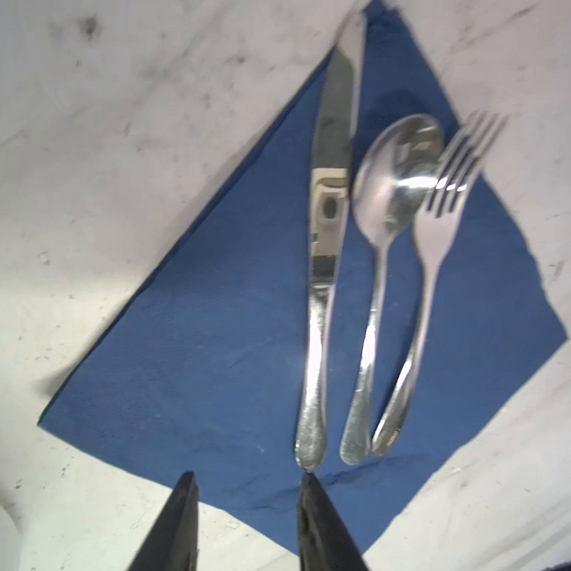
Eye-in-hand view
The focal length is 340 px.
Prompt: what sideways move puts the gripper in line with the knife? No need to be exact.
Response: Right by 0.03 m.

Prompt: How much should the claw move across and up or down to aim at the spoon? No need to be exact.
Response: Right by 0.06 m and up by 0.07 m.

Prompt: Gripper needs to go left or right to reach the navy-blue square paper napkin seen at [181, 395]?
Response: Left.

